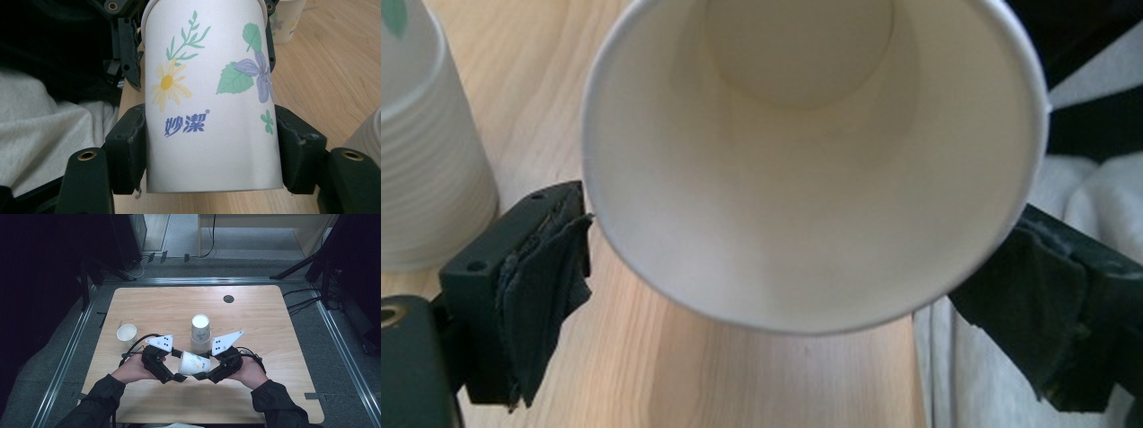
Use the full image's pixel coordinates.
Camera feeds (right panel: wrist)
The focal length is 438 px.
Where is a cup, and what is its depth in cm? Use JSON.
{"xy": [816, 139], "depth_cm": 11.8}
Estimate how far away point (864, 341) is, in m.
0.230
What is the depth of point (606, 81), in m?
0.066
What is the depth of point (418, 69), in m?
0.134
